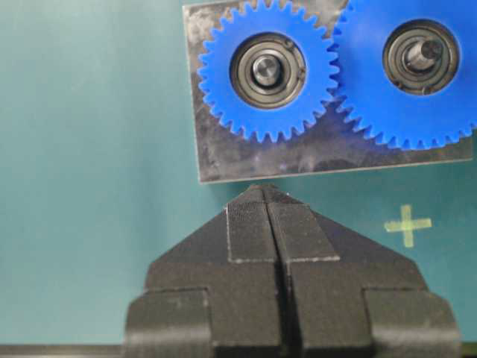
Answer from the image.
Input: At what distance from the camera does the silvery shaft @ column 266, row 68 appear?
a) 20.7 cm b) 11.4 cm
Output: a
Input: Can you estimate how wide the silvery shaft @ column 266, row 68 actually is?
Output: 1.2 cm
